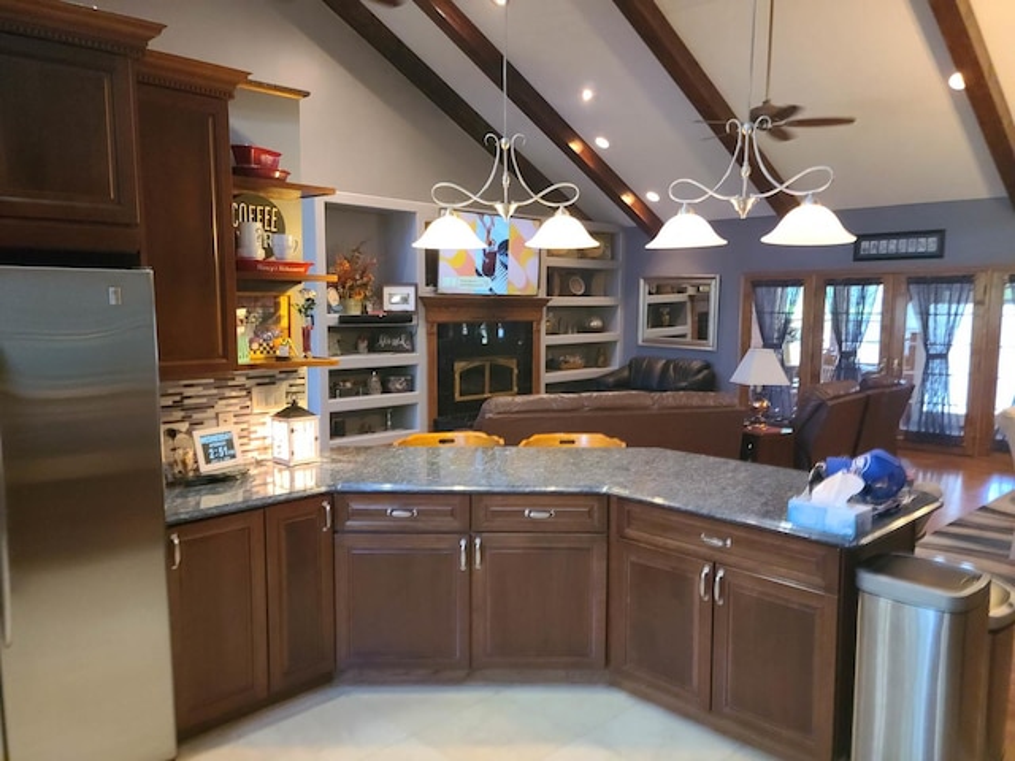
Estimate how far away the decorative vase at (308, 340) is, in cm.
372.5
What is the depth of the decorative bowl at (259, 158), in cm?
333.4
